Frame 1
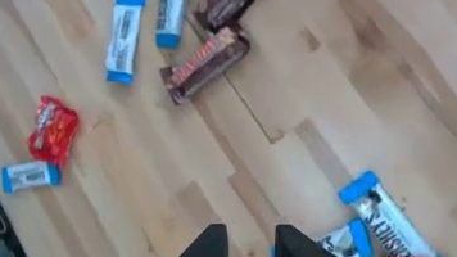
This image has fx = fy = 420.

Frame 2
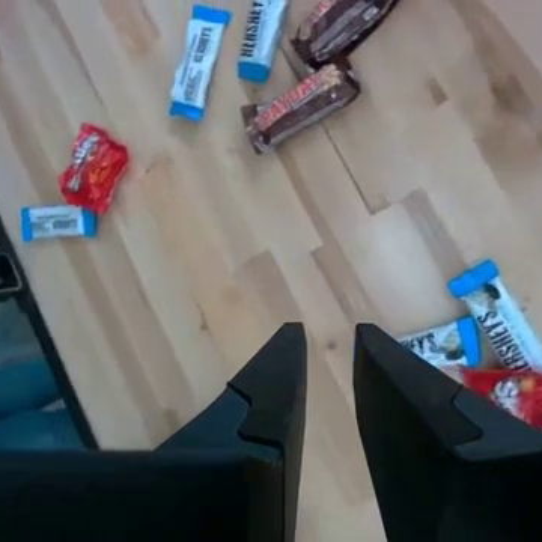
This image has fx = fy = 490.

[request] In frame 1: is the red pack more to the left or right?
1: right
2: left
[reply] 2: left
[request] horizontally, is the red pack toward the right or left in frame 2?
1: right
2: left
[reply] 2: left
